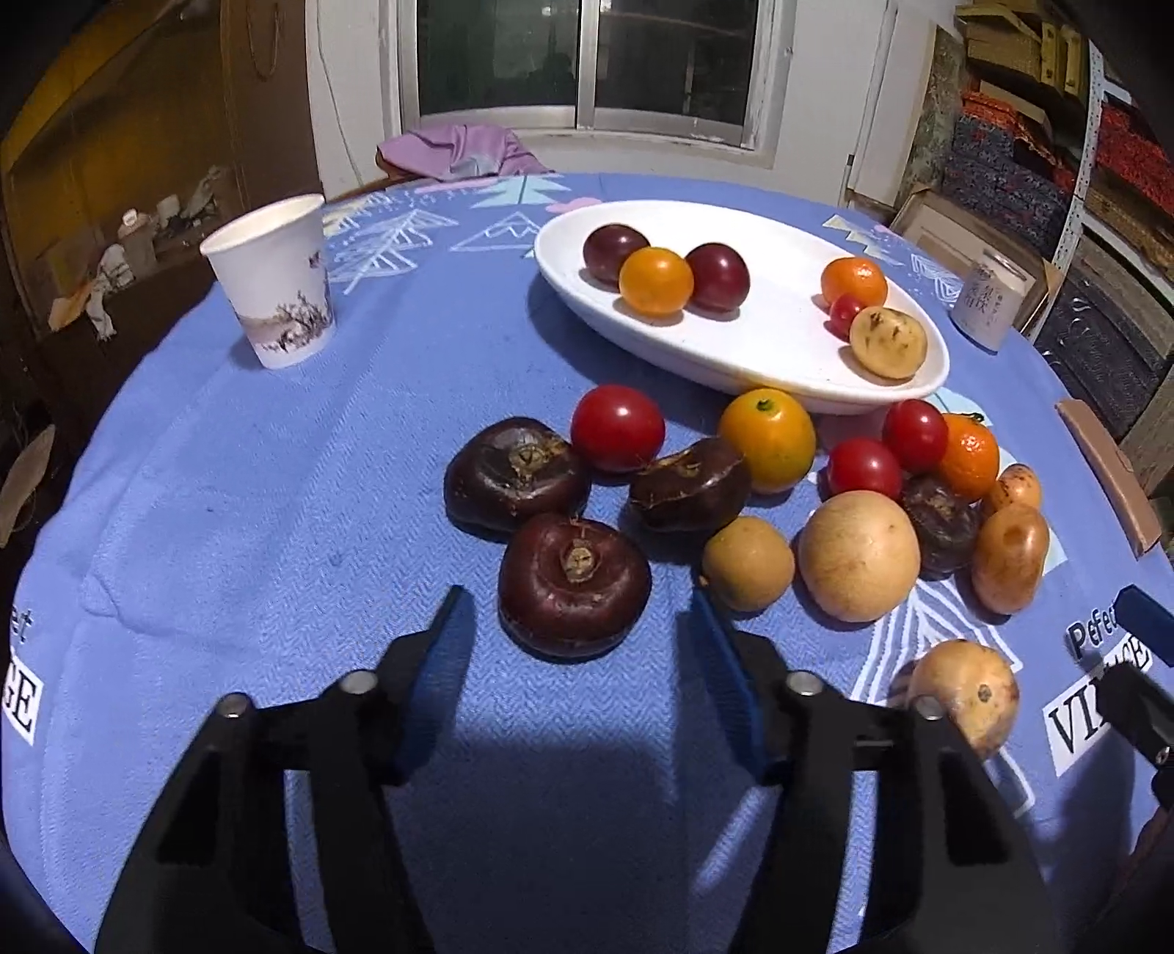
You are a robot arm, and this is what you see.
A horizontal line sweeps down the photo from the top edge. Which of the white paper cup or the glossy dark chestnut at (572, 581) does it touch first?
The white paper cup.
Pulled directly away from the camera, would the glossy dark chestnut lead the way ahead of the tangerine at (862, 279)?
No.
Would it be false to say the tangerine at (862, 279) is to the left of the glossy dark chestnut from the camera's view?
Yes.
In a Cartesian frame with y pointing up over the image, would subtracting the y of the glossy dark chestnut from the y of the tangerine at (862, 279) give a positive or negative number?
Positive.
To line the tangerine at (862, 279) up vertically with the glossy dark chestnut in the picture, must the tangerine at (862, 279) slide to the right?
No.
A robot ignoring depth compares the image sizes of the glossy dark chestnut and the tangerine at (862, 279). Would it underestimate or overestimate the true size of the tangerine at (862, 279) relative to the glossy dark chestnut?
Underestimate.
